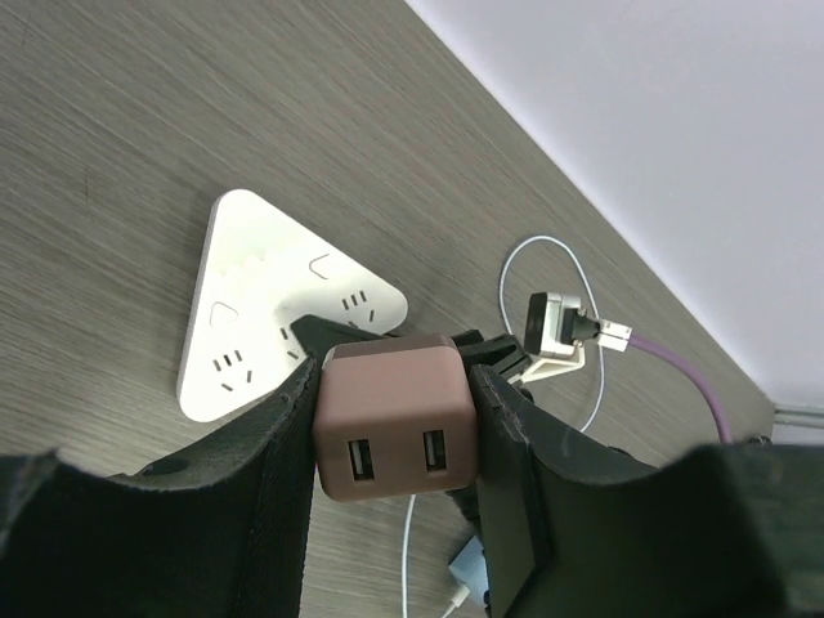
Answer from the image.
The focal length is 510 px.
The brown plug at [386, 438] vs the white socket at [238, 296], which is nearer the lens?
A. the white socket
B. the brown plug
B.
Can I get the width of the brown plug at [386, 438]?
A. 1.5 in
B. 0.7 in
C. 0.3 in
A.
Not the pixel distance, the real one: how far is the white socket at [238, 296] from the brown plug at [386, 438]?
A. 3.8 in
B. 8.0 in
B.
